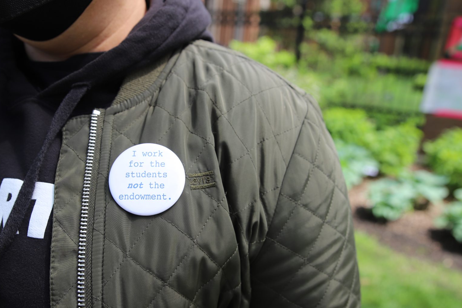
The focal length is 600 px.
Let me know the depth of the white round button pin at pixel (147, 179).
It's about 44.5 centimetres away.
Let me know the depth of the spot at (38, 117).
47.1 centimetres.
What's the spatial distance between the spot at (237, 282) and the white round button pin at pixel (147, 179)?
approx 10.4 centimetres
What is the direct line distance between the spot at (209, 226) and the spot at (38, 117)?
Somewhere around 15.9 centimetres.
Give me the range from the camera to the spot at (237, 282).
The spot at (237, 282) sits about 45.9 centimetres away.
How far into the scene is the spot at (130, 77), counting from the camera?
I'd estimate 46.6 centimetres.
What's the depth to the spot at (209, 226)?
It's about 44.5 centimetres away.
